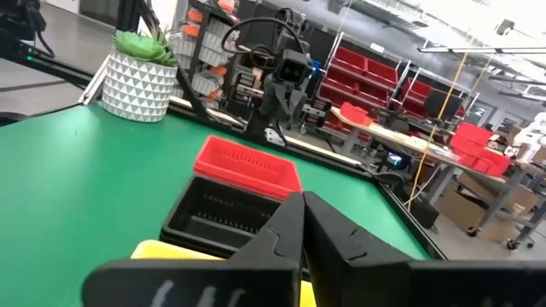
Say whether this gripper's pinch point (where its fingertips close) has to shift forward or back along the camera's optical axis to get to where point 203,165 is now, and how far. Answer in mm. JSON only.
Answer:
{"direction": "forward", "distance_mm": 242}

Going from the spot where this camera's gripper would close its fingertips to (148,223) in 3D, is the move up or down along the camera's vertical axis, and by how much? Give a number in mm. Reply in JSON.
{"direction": "down", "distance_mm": 61}

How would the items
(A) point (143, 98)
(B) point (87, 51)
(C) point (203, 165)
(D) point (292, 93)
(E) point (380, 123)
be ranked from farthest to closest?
(B) point (87, 51)
(E) point (380, 123)
(A) point (143, 98)
(D) point (292, 93)
(C) point (203, 165)

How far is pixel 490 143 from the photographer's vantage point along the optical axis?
291.2cm

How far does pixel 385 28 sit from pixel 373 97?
1171 millimetres

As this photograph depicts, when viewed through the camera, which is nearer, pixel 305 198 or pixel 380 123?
pixel 305 198

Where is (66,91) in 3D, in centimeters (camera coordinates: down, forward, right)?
(-60.9, 263.8, -200.0)

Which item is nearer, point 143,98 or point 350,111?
point 143,98

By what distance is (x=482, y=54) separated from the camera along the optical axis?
4.248 m

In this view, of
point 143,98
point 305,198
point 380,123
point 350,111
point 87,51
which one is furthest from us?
point 87,51

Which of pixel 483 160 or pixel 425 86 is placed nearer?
pixel 483 160

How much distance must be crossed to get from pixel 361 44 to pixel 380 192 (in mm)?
3924

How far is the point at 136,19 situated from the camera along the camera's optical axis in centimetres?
59.8

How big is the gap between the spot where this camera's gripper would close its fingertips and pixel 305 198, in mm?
12

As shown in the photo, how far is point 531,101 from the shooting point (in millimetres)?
4318

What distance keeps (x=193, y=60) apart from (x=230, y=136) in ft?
6.483

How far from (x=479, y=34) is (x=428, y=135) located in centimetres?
185.5

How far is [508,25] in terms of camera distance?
12.585ft

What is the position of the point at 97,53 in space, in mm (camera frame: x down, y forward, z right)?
(-1425, 3843, -2482)

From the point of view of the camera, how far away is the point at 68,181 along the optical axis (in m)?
0.334

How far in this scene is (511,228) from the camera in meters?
3.072

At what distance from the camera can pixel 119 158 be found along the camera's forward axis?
1.385ft

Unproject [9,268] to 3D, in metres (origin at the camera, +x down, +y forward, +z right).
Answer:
(0.092, 0.222, -0.214)

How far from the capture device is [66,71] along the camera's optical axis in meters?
0.655

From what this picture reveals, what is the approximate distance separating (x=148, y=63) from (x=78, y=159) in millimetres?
239

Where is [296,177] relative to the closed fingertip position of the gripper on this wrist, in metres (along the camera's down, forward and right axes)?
(0.016, 0.305, 0.022)

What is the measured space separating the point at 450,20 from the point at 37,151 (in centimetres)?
507.2
